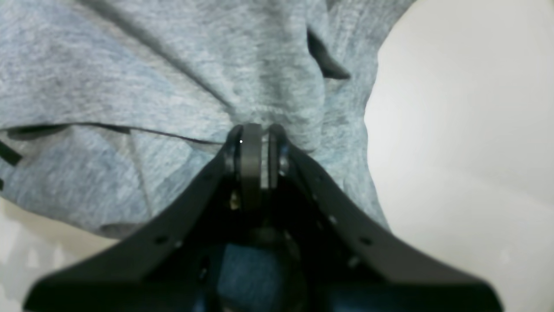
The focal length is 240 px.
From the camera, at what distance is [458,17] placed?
127mm

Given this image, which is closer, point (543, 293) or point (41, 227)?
point (41, 227)

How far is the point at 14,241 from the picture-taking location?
0.368ft

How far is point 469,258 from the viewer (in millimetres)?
145

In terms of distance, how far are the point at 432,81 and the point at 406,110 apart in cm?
2.1

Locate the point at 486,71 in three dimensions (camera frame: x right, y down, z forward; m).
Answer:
(0.118, -0.048, 0.132)

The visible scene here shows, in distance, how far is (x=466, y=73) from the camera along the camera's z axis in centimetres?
13.1

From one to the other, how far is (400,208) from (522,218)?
85 mm

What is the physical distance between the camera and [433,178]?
0.449 feet

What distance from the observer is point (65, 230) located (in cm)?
11.1

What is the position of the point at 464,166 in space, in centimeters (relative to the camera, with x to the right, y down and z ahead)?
(11.0, 0.6, 13.8)

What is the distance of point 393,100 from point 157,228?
124mm

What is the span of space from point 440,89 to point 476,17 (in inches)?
1.72

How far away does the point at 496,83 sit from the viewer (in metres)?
0.134

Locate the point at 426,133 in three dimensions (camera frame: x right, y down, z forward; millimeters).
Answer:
(84, -13, 133)

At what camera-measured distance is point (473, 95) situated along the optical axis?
0.133 metres

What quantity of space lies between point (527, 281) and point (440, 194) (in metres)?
0.093

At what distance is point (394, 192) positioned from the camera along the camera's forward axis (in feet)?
0.442

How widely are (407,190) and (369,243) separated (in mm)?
95
